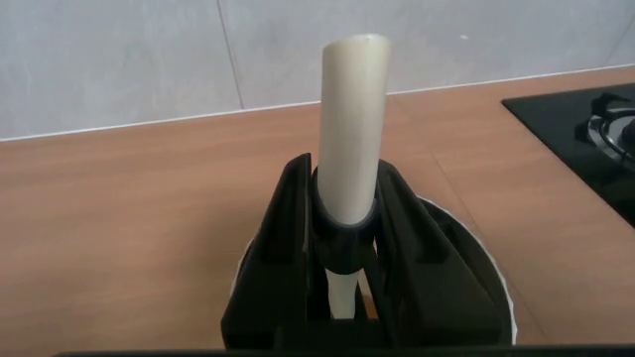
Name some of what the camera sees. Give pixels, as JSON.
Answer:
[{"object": "utensil", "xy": [353, 139]}]

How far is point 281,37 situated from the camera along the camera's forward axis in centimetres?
57.8

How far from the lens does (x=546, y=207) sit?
0.483 meters

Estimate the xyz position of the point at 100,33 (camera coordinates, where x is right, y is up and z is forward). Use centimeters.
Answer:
(-35.3, 24.6, 52.4)

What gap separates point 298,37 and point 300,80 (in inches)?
3.42

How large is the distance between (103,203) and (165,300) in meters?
0.204

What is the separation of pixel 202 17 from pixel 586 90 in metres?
0.775

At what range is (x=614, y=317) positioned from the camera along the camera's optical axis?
1.210 feet

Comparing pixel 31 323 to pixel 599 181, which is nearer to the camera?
pixel 31 323

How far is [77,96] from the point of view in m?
0.592

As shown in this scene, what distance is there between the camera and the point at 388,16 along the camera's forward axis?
58.4 centimetres

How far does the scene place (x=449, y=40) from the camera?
640mm

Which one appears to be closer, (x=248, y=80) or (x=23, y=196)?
(x=23, y=196)

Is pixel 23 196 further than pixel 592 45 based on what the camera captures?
No

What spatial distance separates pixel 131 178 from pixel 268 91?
0.989 feet

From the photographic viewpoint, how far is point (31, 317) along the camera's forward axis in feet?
1.173

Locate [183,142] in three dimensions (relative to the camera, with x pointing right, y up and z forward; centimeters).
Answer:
(-23.8, 7.3, 57.9)

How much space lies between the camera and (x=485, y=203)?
488 mm
